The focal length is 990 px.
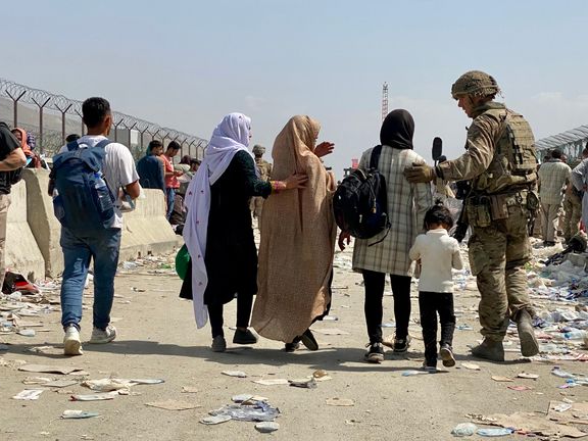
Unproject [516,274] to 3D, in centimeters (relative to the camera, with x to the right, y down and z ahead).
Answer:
(162, 39, 722)

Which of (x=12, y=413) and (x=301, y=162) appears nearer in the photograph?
(x=12, y=413)

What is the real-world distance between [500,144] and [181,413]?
10.4 ft

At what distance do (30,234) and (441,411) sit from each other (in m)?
6.79

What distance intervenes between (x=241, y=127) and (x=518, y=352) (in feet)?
8.85

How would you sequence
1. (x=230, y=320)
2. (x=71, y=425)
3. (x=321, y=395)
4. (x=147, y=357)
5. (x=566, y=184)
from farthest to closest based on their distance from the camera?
(x=566, y=184) > (x=230, y=320) > (x=147, y=357) > (x=321, y=395) > (x=71, y=425)

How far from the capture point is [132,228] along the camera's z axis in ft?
49.2

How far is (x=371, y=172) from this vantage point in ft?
22.6

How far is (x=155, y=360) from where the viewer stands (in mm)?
6602

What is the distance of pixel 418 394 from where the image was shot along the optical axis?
18.7 ft

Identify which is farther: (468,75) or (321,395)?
(468,75)

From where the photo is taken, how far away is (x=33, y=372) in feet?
19.8

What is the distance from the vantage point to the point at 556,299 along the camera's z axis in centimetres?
1127

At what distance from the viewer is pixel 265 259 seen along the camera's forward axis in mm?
7168

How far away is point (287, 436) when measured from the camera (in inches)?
183

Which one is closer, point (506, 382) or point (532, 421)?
point (532, 421)

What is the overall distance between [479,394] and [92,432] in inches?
91.5

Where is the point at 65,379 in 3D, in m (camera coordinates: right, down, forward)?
(-1.33, 0.93, 5.84)

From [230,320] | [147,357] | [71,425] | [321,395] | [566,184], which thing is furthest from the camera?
[566,184]

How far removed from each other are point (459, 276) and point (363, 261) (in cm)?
712

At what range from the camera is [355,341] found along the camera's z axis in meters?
7.88

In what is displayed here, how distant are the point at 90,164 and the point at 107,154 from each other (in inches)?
9.0

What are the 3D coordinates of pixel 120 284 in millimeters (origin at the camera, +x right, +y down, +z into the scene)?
(-2002, 738, 11542)
